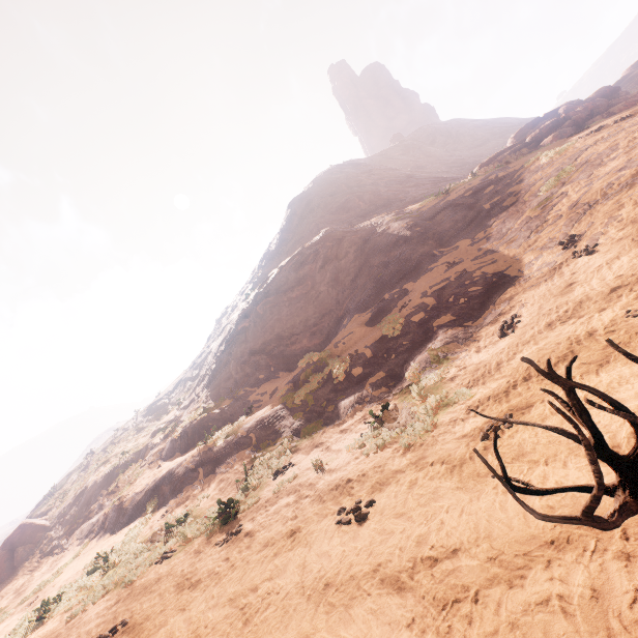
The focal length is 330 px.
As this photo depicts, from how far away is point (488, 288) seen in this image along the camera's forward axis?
11.1 m

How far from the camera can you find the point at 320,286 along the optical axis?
73.1 ft

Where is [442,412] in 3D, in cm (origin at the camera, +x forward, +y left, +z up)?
(762, -284, -216)

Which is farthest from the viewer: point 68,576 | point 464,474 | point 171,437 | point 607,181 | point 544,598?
point 171,437

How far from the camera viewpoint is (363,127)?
80.3 meters

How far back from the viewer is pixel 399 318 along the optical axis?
12.9 m

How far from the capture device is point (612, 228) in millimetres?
8543

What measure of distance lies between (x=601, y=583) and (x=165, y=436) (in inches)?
996

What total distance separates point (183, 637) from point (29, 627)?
9.99m

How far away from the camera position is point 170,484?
15408mm

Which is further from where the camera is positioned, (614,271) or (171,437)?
(171,437)

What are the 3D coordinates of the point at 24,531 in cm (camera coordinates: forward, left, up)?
(2486, 2243, -1620)

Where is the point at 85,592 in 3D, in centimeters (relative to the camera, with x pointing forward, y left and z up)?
(1086, 778, -912)

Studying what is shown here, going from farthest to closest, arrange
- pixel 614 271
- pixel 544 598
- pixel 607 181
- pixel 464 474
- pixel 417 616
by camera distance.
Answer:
pixel 607 181 → pixel 614 271 → pixel 464 474 → pixel 417 616 → pixel 544 598

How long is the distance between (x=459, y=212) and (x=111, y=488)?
27.5 meters

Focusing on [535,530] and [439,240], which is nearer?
[535,530]

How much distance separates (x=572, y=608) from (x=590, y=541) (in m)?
0.66

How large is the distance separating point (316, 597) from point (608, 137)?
16.8m

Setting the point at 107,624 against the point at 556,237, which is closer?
the point at 107,624

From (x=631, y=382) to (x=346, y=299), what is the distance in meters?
15.9

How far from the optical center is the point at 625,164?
1019cm

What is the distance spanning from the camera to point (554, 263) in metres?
9.52

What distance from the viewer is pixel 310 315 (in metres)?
21.9
